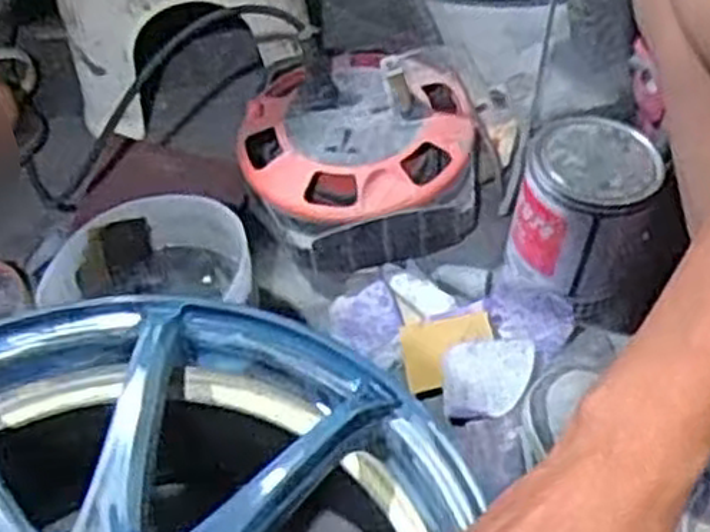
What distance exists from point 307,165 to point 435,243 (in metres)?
0.13

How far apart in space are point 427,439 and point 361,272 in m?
0.32

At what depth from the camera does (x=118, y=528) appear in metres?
0.52

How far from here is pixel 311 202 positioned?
2.674 ft

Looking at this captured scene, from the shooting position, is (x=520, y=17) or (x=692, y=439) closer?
(x=692, y=439)

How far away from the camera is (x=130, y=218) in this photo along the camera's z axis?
0.80m

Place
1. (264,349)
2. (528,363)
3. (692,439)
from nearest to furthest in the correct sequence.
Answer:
(692,439) < (264,349) < (528,363)

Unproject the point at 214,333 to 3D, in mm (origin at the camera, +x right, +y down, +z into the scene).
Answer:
(-84, 40, 588)

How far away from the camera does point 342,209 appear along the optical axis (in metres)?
0.80

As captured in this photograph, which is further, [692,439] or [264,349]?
[264,349]

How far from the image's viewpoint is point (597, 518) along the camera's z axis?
0.37 m

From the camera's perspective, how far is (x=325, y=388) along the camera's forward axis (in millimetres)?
563

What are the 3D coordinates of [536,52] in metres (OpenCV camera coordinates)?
(0.162, -0.192, 0.877)

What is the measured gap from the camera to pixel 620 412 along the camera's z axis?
15.00 inches

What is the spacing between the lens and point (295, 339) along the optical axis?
575 millimetres

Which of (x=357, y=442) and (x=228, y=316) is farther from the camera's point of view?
(x=228, y=316)

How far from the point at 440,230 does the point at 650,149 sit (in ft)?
0.60

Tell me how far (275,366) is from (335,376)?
4.0cm

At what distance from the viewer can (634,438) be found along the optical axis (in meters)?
0.37

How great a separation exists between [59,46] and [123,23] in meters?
0.22

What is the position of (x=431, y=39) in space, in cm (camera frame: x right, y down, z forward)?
(8.2, -24.2, 104.7)

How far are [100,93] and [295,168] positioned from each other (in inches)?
9.10

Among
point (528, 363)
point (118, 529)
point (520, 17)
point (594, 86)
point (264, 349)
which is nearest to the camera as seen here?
point (118, 529)
